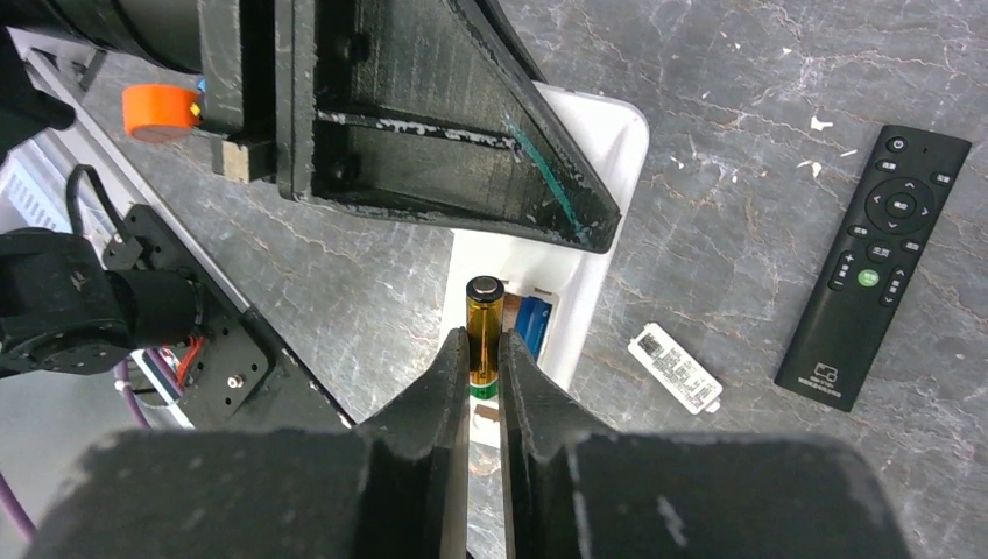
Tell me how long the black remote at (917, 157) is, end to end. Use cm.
15.0 cm
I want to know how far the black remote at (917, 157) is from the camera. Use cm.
25.6 cm
